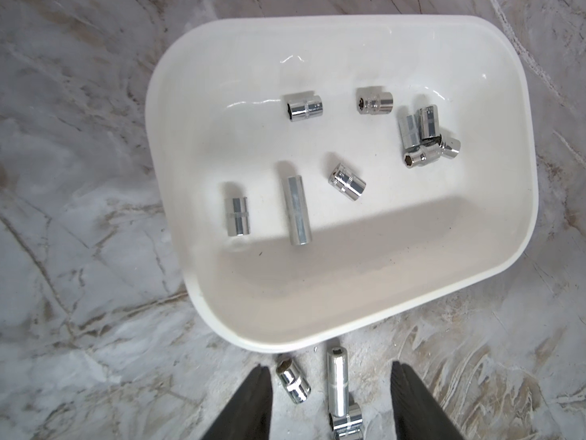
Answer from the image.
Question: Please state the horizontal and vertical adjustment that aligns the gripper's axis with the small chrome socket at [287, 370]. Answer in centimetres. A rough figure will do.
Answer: 3 centimetres left, then 9 centimetres down

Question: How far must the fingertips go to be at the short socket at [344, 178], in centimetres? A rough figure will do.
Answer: 14 centimetres

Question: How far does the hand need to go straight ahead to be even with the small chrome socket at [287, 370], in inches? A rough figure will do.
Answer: 3 inches

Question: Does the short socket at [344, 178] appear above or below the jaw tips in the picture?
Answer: above

